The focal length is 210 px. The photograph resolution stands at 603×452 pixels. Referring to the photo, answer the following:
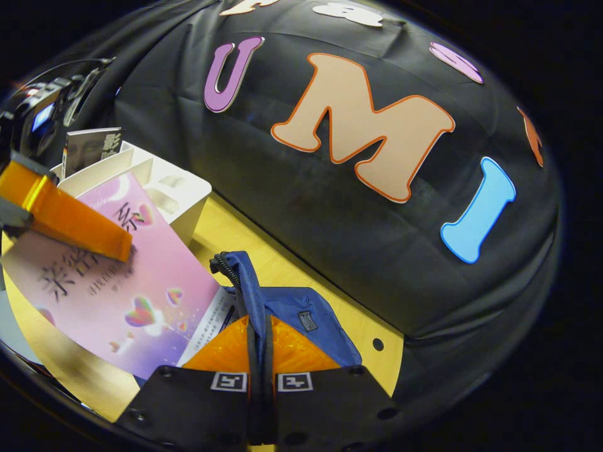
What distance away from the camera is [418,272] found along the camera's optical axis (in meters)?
0.46

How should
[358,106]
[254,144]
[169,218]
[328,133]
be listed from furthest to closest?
[254,144]
[328,133]
[358,106]
[169,218]

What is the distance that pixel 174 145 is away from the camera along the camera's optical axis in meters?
0.62

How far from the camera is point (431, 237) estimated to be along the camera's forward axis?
412 millimetres

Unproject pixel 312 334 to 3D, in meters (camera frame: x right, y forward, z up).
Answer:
(0.031, 0.330, -0.231)

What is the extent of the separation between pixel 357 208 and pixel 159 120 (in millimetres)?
786

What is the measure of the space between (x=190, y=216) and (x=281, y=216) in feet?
0.93

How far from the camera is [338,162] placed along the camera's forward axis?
421 mm

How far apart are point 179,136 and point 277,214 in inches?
20.62

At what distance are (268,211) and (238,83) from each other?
1.363ft

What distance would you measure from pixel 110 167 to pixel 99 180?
48 mm

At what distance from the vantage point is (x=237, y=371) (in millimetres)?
65

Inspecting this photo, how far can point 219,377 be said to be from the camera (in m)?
0.05

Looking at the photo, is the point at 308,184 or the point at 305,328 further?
the point at 308,184

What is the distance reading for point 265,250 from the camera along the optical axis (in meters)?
0.59

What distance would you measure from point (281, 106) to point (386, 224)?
39.7 centimetres

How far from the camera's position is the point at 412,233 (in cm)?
42.9

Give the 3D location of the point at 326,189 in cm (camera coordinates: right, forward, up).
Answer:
(6.1, 46.9, 9.8)

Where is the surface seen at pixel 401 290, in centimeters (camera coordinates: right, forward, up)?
(30.0, 50.7, -20.6)

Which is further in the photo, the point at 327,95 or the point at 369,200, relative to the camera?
the point at 369,200

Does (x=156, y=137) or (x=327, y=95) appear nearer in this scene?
(x=327, y=95)

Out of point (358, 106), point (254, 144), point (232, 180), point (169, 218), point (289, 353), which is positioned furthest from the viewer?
point (232, 180)

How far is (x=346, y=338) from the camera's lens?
330 millimetres
